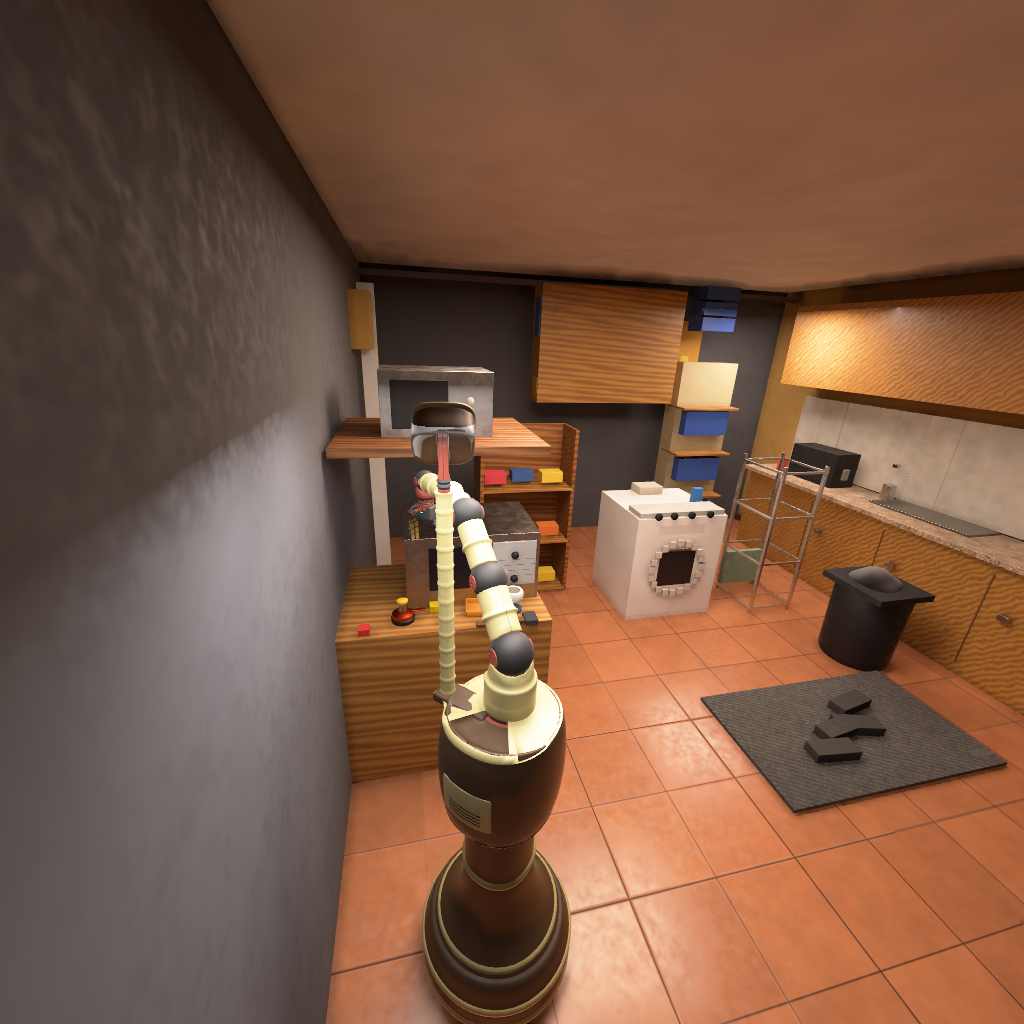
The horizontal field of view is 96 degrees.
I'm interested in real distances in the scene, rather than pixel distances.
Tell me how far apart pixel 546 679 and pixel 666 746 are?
2.842 feet

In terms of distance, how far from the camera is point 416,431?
1.115 meters

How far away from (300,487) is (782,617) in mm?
3909

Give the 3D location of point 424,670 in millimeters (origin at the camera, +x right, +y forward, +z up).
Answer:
(-410, 2141, -743)

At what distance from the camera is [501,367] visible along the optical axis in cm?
468.5

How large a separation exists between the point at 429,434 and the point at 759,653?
3283mm

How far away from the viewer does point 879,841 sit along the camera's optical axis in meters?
2.110

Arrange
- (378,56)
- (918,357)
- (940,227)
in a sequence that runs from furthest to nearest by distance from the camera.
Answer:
(918,357)
(940,227)
(378,56)

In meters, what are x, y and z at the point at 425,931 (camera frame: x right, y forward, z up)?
(-0.307, 1.622, -1.489)

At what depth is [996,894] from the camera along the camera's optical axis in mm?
1920

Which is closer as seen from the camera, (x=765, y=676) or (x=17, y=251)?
(x=17, y=251)

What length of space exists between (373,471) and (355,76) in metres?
2.870

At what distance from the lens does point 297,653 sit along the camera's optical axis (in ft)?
4.417

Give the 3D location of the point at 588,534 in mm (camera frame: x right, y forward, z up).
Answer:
(895, 5349, -263)

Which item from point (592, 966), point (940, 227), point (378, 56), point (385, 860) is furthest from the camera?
point (940, 227)

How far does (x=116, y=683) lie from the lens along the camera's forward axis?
0.529 m

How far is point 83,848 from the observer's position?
0.466 m

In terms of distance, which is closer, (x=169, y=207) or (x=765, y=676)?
(x=169, y=207)

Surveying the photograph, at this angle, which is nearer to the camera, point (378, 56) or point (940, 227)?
point (378, 56)

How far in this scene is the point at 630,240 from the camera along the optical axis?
281.5 centimetres

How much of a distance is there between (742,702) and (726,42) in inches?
120.63

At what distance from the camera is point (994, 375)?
9.828 ft

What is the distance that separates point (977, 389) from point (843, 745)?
8.392 feet
